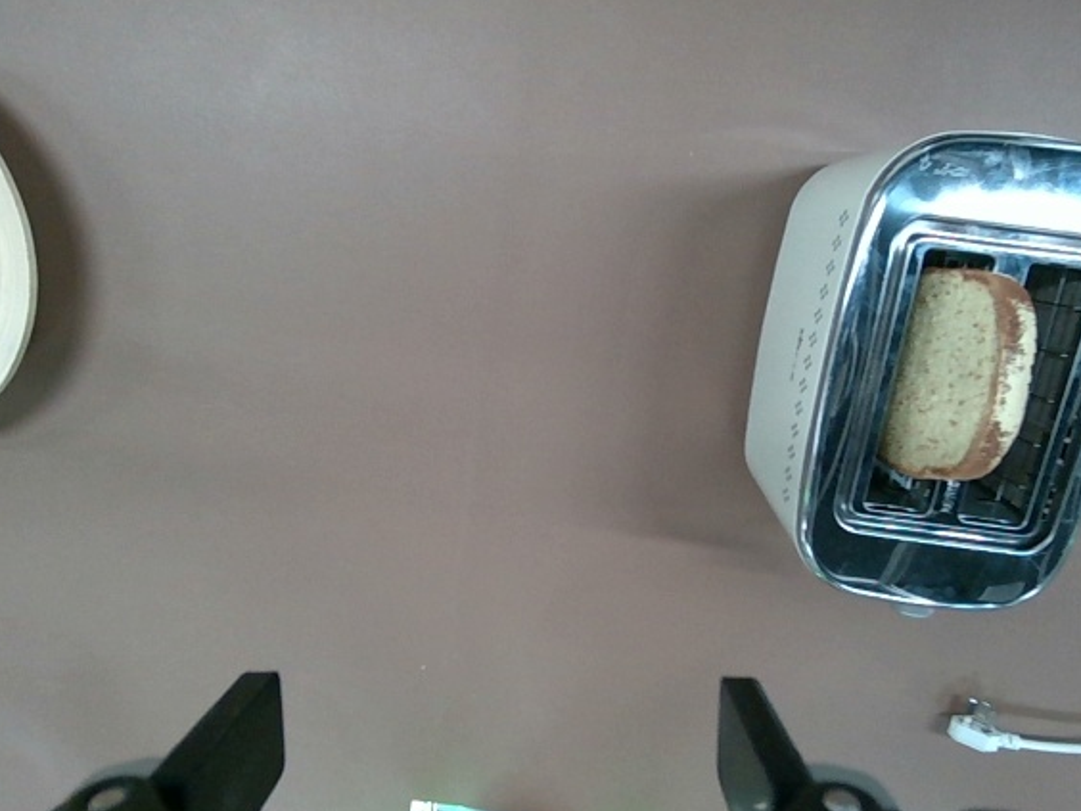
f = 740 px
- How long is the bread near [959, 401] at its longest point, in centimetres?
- 10.0cm
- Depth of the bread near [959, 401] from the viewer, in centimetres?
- 35.5cm
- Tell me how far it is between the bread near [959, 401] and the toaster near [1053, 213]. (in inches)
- 4.0in
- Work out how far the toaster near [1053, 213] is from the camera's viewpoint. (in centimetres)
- 35.5cm
